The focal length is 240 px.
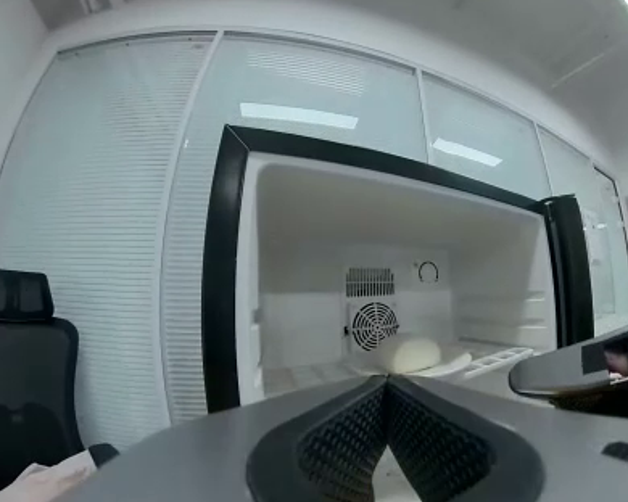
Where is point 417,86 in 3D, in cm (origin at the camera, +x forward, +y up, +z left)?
(110.2, 92.3, -51.2)

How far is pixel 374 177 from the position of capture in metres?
0.19

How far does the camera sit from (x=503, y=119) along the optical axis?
1174mm

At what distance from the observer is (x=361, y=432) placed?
0.08 m

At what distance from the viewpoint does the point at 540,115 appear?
4.202ft

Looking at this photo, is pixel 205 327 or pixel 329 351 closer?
pixel 205 327

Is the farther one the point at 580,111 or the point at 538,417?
the point at 580,111

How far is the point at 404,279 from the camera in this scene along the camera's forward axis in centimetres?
40.0

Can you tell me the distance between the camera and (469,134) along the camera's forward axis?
108.7 centimetres

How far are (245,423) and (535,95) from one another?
8.746 ft

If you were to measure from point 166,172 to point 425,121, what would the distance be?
1.16 m

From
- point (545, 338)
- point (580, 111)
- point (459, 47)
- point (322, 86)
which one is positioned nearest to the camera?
point (545, 338)

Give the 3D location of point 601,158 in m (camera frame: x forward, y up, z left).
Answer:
(1.416, 1.153, -3.121)

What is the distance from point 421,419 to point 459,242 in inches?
13.94

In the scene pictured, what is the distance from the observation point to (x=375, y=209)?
24.5cm

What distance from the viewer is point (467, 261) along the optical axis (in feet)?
1.21

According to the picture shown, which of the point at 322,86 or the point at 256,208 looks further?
the point at 322,86

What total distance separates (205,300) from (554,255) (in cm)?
39.3

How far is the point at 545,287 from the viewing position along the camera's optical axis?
22.4 cm

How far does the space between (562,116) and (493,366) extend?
2823 millimetres

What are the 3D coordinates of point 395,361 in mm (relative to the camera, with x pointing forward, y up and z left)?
(224, -114, -78)

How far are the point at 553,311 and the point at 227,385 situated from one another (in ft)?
1.22

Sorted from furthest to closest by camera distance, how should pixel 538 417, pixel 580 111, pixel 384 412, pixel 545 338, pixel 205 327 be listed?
pixel 580 111
pixel 545 338
pixel 205 327
pixel 384 412
pixel 538 417
